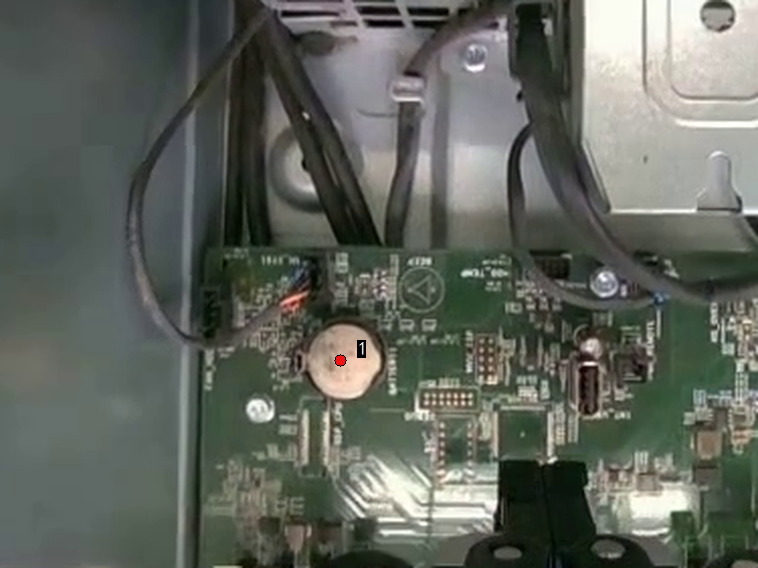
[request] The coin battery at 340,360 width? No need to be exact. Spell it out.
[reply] two centimetres
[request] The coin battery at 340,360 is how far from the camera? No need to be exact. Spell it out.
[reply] twenty-one centimetres
